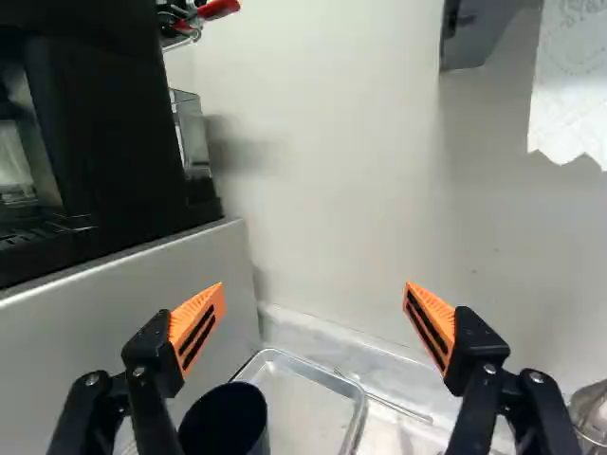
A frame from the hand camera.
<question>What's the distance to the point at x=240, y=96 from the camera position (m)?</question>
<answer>About 0.416 m</answer>
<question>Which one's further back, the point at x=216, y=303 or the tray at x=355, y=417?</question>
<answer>The tray at x=355, y=417</answer>
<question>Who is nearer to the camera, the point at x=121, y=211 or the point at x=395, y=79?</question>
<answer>The point at x=121, y=211</answer>
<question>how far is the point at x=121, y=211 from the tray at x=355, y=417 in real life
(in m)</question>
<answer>About 0.450 m</answer>
